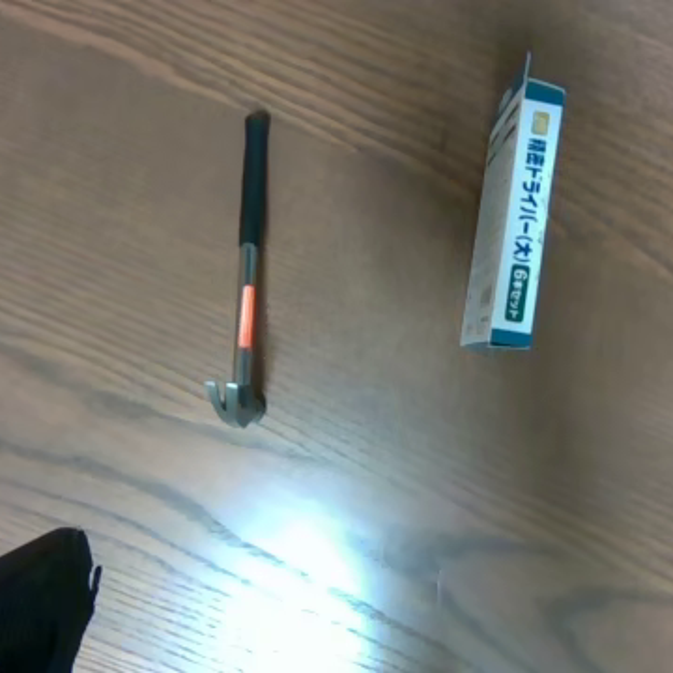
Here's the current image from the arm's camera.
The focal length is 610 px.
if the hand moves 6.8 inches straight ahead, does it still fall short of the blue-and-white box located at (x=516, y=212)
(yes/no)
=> Yes
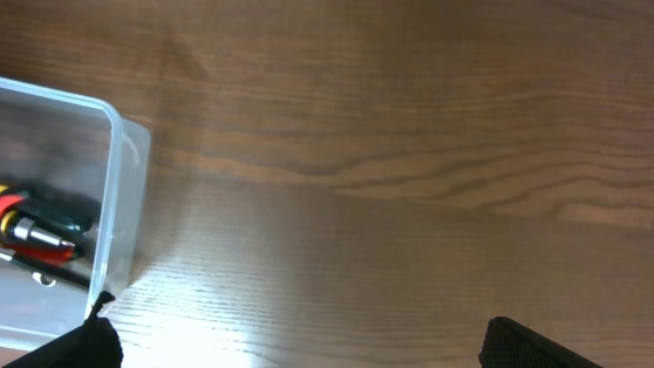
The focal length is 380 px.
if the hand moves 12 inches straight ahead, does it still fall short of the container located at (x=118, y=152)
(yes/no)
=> No
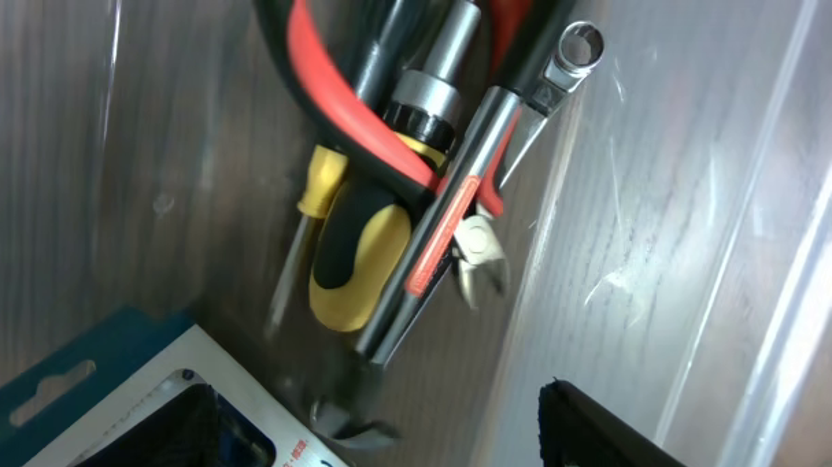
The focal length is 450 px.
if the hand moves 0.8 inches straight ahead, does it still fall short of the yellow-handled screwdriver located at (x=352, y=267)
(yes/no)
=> Yes
